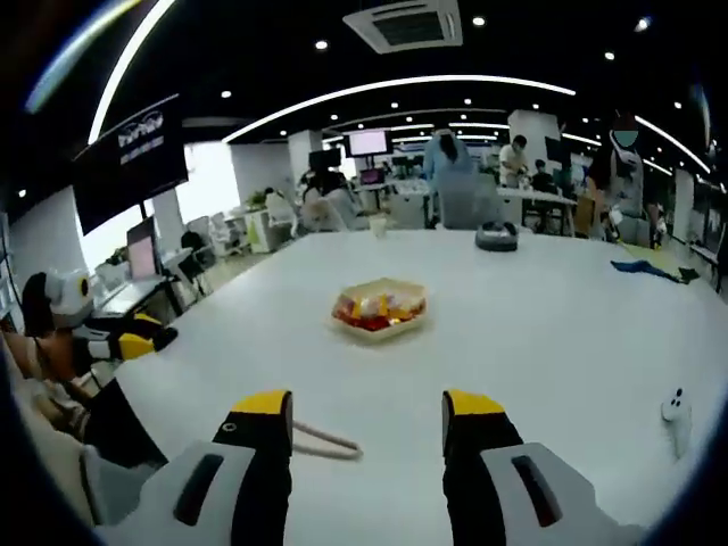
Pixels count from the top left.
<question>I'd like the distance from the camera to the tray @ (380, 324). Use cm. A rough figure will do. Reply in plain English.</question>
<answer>The estimated depth of the tray @ (380, 324) from the camera is 46 centimeters.</answer>
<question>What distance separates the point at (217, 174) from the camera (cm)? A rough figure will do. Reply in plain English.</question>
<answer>Looking through the camera, the point at (217, 174) is about 425 centimeters away.</answer>
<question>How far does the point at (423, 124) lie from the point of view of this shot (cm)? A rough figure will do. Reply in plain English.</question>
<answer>Seen from the camera, the point at (423, 124) lies at a depth of 497 centimeters.</answer>
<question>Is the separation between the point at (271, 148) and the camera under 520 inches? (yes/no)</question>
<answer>yes</answer>
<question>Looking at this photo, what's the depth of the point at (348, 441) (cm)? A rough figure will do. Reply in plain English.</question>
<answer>From the lens, the point at (348, 441) is about 26 centimeters away.</answer>
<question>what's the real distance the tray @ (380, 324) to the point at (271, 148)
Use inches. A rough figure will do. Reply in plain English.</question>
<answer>The estimated distance from the point at (271, 148) to the tray @ (380, 324) is 269 inches.</answer>
